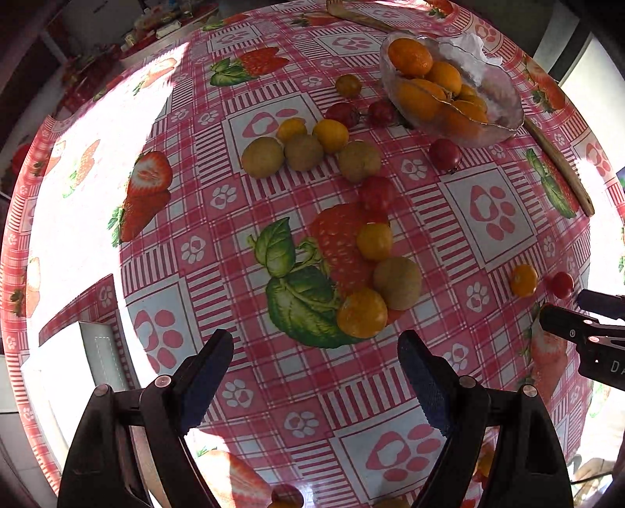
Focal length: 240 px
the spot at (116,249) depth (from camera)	148 mm.
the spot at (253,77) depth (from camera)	180 mm.
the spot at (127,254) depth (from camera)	146 mm.
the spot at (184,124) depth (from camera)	171 mm.
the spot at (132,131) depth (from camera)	179 mm.
